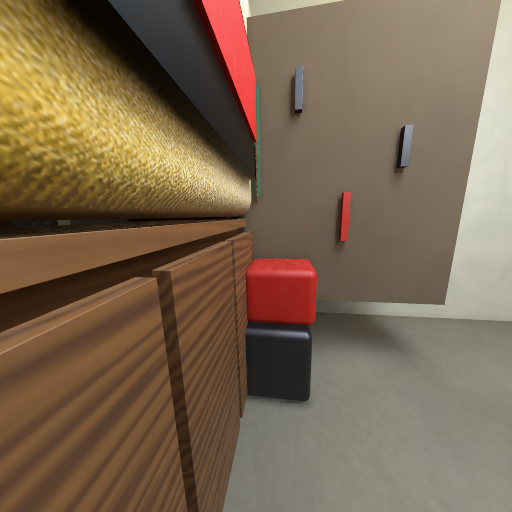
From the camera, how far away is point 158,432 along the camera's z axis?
0.40 meters

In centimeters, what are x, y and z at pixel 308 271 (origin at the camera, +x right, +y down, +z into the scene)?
(33.9, 10.0, 124.8)

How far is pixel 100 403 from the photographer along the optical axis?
27.6 cm

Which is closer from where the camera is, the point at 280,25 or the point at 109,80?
the point at 109,80

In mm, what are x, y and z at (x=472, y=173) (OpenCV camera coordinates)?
(2312, -881, 2067)

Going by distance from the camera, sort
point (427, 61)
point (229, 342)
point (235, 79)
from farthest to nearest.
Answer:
1. point (427, 61)
2. point (229, 342)
3. point (235, 79)

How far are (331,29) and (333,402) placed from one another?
2.49 m

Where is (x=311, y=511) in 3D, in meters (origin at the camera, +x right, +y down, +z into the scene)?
(0.248, 1.142, 0.865)

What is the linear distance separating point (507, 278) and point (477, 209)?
2.941ft

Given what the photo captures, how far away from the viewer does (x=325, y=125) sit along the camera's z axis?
4.437 feet

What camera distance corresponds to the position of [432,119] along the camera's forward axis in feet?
4.13

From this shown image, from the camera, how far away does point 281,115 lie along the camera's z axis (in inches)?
54.29

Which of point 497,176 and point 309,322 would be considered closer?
point 309,322

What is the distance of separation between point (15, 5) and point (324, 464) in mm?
1699

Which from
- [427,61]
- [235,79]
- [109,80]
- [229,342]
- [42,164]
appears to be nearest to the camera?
[42,164]

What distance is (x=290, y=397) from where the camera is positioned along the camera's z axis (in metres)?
1.35

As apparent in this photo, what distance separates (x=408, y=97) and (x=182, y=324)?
6.051 ft

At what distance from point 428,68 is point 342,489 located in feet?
7.89

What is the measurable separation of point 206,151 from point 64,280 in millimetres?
531

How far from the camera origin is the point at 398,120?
1.29m

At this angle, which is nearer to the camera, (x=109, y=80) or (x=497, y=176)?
(x=109, y=80)

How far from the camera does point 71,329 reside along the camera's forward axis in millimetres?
237

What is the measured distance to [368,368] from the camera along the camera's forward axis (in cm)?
165.5
